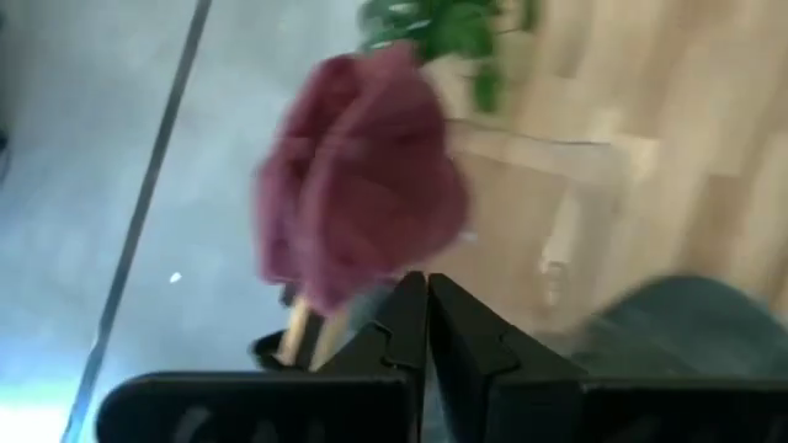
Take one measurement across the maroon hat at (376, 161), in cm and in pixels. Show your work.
Real size ≈ 16.0 cm
Edge pixels: (256, 225), (446, 125)
Size in the image = √((446 − 256)² + (225 − 125)²) = 215 px
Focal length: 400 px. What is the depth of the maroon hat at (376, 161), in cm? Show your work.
Distance = focal length × real size ÷ size in the image = 400 × 16.0 ÷ 215 = 29.8 cm
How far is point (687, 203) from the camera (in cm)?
38.1
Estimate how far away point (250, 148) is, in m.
1.52
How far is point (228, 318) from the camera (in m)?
1.49
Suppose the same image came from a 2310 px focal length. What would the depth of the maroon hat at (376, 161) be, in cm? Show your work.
Distance = focal length × real size ÷ size in the image = 2310 × 16.0 ÷ 215 = 171.9 cm
